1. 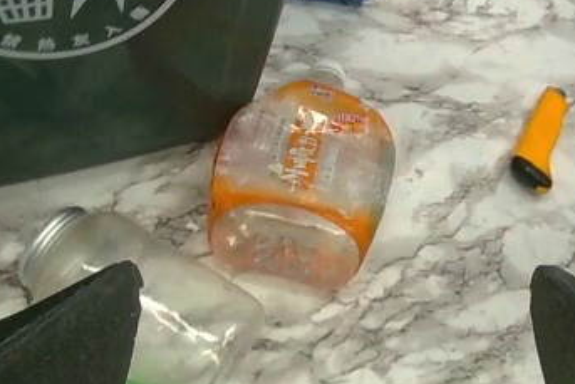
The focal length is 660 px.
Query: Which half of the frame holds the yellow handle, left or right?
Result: right
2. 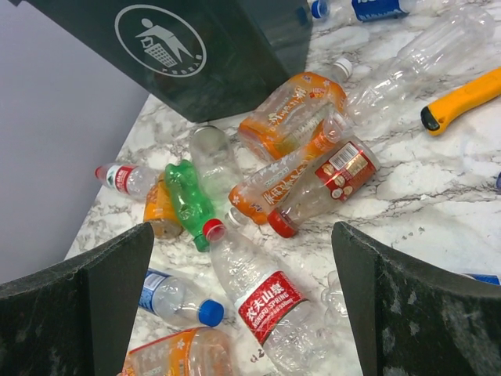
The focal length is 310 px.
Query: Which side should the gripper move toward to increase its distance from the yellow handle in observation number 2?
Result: left
